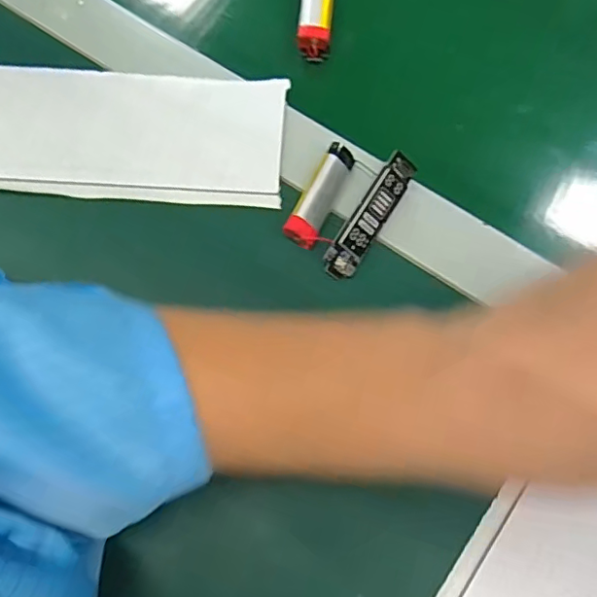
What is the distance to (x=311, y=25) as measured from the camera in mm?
318

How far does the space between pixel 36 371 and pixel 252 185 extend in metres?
0.157

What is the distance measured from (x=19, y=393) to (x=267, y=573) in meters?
0.133

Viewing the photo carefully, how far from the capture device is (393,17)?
63.9 centimetres

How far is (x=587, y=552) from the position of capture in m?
0.228

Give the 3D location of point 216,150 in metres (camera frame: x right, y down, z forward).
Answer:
(-0.043, -0.078, 0.293)

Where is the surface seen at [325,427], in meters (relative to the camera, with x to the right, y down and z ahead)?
(0.008, 0.041, 0.177)

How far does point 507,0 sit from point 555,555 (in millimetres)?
609

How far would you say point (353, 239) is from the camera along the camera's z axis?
267 mm

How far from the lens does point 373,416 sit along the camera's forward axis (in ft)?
0.578

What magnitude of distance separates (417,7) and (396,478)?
23.80 inches

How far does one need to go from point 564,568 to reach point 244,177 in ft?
0.749

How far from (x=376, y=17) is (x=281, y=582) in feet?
1.996

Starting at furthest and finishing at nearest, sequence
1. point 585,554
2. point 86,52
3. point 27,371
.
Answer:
point 86,52, point 585,554, point 27,371

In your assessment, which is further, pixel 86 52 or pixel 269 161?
pixel 86 52

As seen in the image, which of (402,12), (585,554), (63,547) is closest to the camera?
(63,547)

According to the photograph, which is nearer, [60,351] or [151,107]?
[60,351]

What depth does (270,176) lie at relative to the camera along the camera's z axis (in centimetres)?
28.7

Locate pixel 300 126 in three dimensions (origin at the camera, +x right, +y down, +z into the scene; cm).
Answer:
(0.1, -9.1, 29.6)

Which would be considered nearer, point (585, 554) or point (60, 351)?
point (60, 351)

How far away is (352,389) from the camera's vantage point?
0.581ft

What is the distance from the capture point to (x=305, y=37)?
0.317 meters

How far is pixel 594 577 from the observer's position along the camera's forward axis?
225 millimetres
